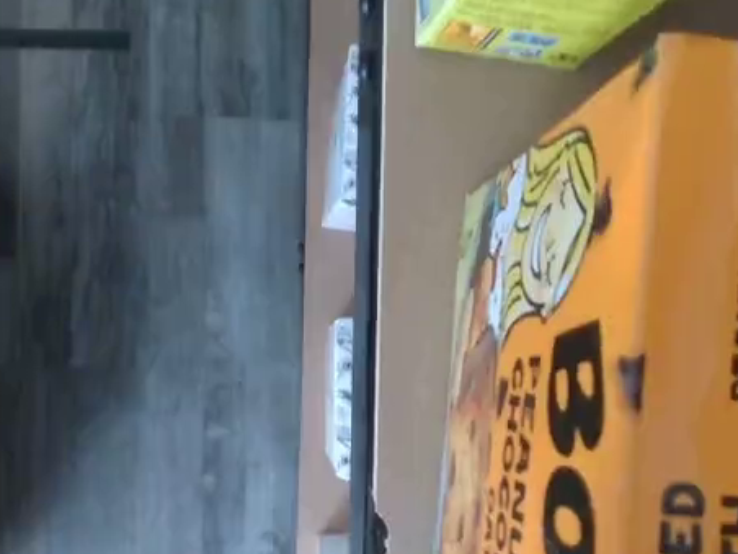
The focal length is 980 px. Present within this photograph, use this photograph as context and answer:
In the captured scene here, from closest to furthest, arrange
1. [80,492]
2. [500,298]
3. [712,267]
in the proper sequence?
[712,267] < [500,298] < [80,492]

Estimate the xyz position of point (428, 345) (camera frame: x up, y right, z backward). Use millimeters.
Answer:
(-20, 17, -281)

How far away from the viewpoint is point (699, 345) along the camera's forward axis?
13.5cm

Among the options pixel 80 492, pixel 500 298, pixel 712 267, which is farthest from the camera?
pixel 80 492

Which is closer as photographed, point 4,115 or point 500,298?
point 500,298

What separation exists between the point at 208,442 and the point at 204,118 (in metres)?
0.32

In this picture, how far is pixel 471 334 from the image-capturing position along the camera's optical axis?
0.796 feet

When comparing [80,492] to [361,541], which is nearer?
[361,541]

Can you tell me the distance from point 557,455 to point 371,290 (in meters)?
0.14

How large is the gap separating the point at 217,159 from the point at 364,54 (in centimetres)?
72.5

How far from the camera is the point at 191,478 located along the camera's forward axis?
38.68 inches

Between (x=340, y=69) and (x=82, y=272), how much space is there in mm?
320

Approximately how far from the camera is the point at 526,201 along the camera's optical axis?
0.679ft

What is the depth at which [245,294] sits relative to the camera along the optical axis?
3.298ft

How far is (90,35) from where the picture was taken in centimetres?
101.2

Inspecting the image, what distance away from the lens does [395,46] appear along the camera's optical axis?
0.947ft

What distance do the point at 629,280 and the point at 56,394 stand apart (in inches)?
35.91

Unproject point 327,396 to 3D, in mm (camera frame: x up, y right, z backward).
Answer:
(-102, -36, -844)

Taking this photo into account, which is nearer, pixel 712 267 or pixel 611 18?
pixel 712 267

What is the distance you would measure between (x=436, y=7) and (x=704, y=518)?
0.547 ft

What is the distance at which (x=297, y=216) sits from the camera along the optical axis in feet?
3.34

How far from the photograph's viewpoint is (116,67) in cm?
101.2

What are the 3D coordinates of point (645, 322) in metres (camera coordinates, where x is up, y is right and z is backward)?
(-0.006, 0.039, -0.135)
